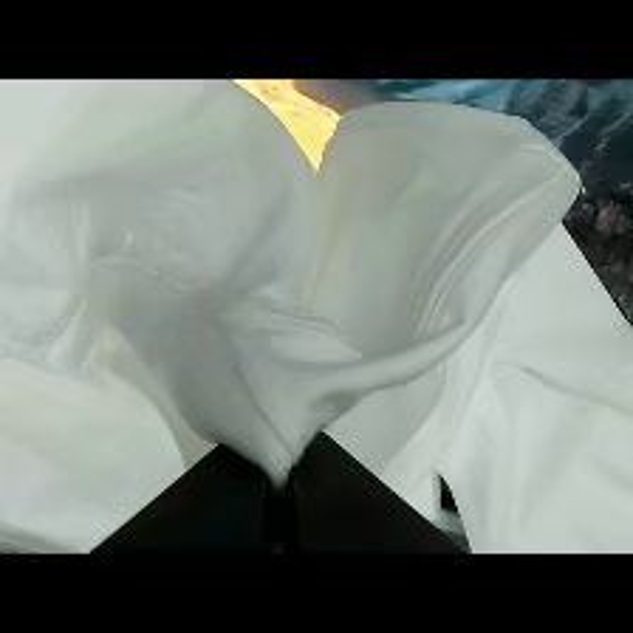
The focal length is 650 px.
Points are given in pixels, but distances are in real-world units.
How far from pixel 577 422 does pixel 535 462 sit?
1.34 inches

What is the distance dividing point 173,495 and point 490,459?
0.275m

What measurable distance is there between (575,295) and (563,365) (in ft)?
0.137

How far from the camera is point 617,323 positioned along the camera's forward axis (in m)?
0.358

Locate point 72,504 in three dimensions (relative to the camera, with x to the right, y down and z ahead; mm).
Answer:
(-140, 106, 449)

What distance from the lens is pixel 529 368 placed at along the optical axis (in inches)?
14.68

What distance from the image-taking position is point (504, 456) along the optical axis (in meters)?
0.388

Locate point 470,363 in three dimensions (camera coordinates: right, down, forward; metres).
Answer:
(0.108, 0.006, 0.356)

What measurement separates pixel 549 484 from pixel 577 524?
3.1 centimetres

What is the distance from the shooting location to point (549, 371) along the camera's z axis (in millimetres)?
372

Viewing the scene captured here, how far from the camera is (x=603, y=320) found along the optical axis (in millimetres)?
359

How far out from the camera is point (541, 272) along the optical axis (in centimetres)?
35.3

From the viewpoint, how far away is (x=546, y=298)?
357 mm

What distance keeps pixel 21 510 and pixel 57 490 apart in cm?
3.5

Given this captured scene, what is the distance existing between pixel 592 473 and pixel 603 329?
0.294 ft

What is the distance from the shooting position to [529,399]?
379 mm

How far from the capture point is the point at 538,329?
1.192 feet

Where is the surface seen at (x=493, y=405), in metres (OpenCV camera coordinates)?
(0.127, 0.031, 0.377)
